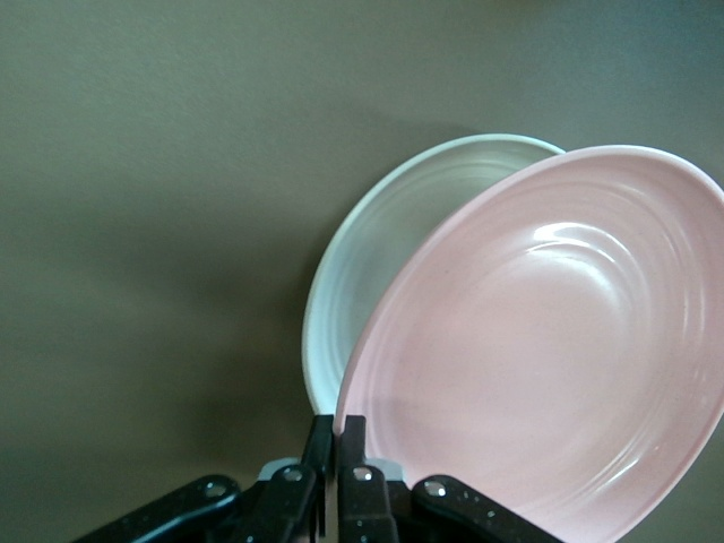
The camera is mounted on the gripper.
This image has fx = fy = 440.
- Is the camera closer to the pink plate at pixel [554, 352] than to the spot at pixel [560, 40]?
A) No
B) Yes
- B
